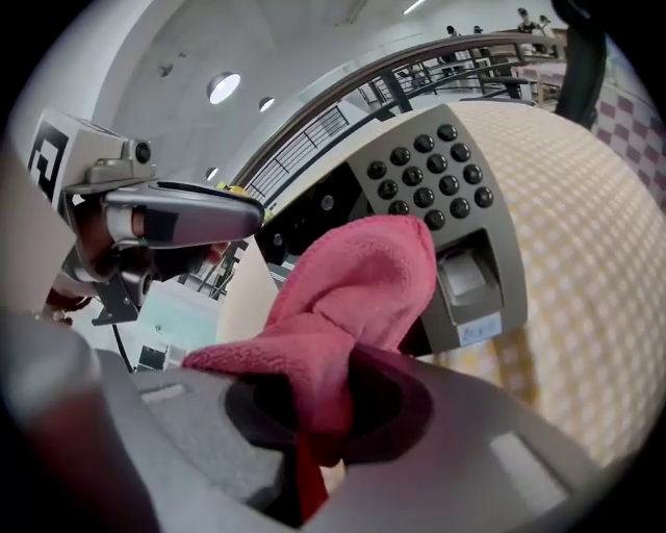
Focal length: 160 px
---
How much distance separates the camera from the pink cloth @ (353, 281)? 0.08 m
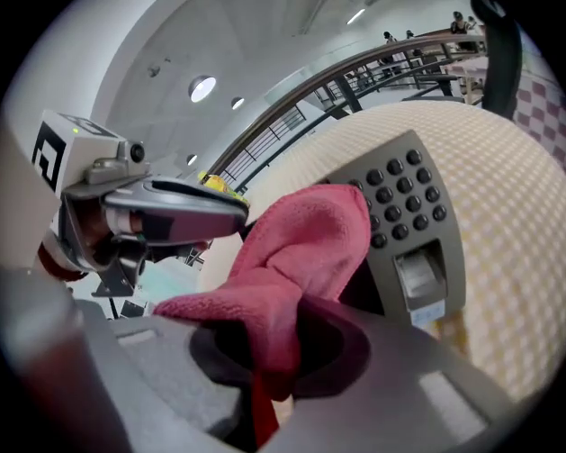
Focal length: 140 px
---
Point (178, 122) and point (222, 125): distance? 2.02 m
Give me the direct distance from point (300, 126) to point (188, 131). 5.09 m
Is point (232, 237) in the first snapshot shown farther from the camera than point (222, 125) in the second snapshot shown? No
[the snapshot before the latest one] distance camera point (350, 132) 0.70 m
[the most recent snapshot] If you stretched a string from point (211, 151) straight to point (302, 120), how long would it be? 4.73 m
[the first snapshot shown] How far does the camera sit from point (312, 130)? 5.22 m
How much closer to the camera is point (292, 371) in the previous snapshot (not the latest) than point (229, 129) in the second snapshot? 5.17 m
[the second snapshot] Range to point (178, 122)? 3.39 m
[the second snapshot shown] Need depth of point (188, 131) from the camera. 4.06 m
